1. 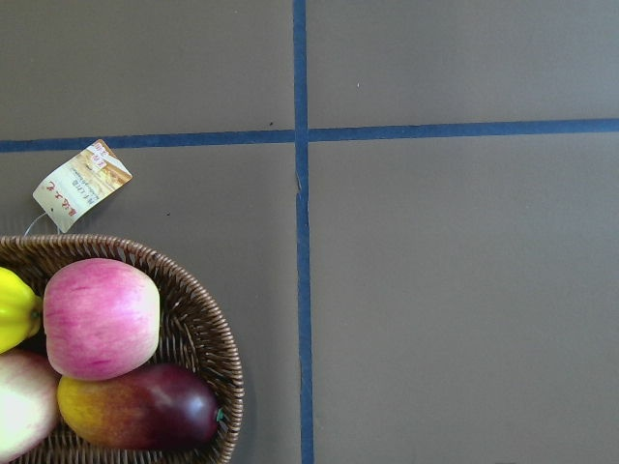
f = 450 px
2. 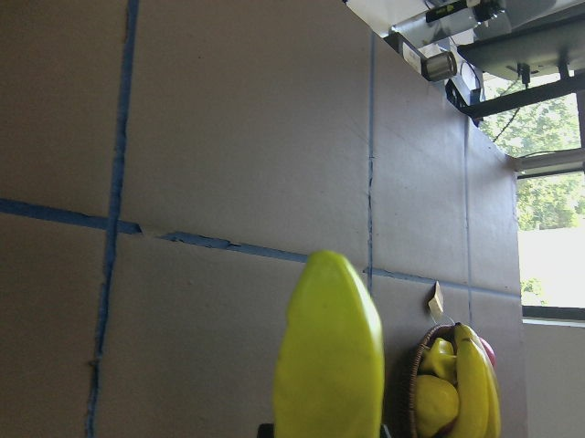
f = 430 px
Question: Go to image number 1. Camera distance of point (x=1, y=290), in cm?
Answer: The depth is 31.9 cm.

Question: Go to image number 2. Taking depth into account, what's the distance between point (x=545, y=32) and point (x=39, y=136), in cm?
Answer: About 94.8 cm.

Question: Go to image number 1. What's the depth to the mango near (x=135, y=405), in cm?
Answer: About 30.3 cm from the camera.

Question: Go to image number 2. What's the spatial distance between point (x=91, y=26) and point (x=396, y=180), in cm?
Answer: Somewhere around 51.6 cm.

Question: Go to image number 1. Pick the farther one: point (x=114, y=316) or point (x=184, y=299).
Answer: Point (x=184, y=299).

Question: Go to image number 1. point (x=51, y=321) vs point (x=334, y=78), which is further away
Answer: Point (x=334, y=78) is further.

